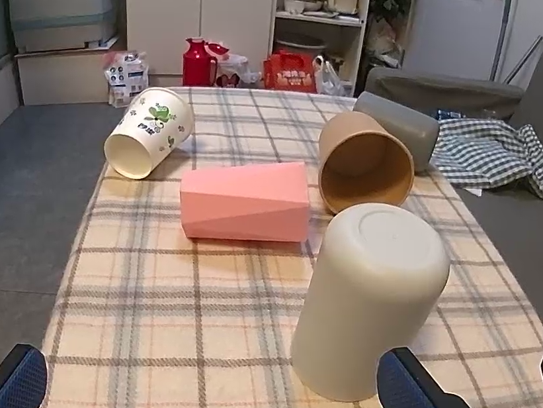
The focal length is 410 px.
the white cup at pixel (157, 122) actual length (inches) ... 4
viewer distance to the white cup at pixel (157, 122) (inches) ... 15
